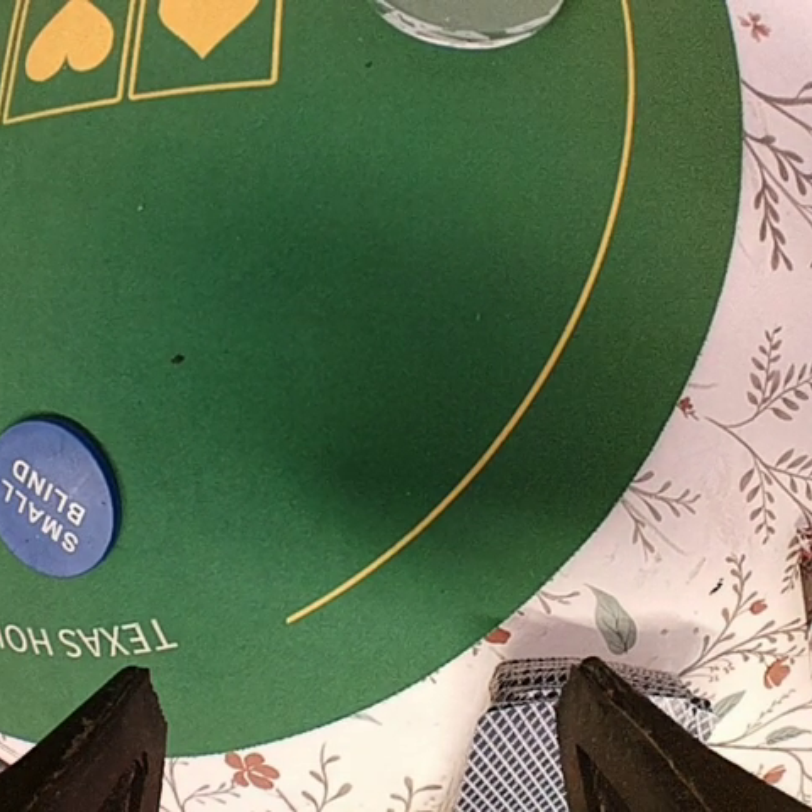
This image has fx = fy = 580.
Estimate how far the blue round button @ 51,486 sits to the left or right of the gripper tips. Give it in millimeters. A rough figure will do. 88 to the left
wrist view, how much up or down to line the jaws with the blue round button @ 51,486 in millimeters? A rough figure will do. 2 up
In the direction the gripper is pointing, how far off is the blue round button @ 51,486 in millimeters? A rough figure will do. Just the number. 63
